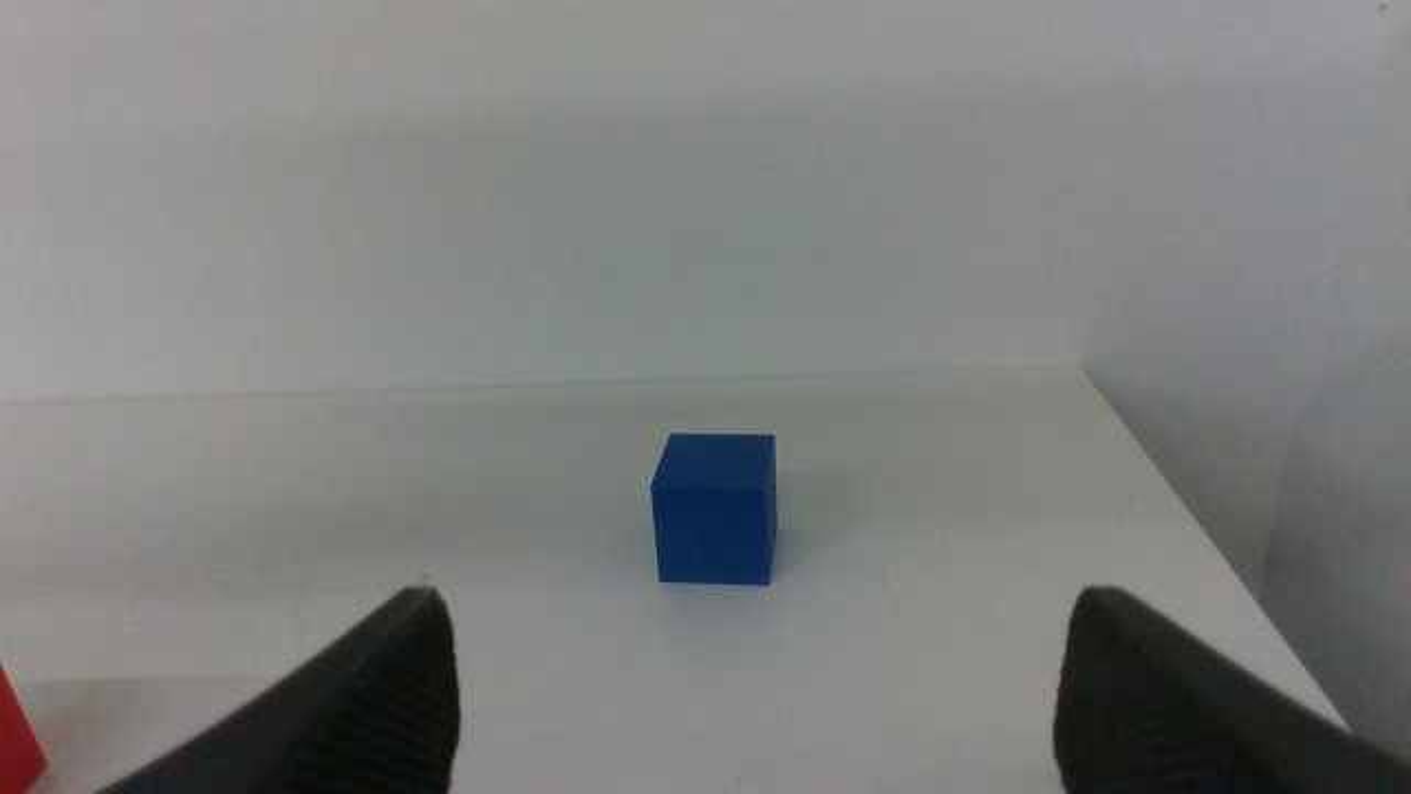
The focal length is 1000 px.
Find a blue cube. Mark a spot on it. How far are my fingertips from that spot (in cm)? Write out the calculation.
Where the fingertips would meet: pixel (761, 660), depth ≈ 11.9 cm
Blue cube: pixel (713, 484), depth ≈ 42.4 cm
Ahead = object depth - fingertip depth = 42.4 - 11.9 = 30.5 cm
Right of the fingertips ≈ -0.4 cm
Down from the fingertips ≈ 0.6 cm
Straight-line distance = √(ahead² + right² + down²) = √(30.5² + (-0.4)² + 0.6²) = 30.5 cm
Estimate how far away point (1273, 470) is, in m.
0.671
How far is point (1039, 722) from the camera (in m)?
0.358
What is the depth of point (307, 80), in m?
0.584
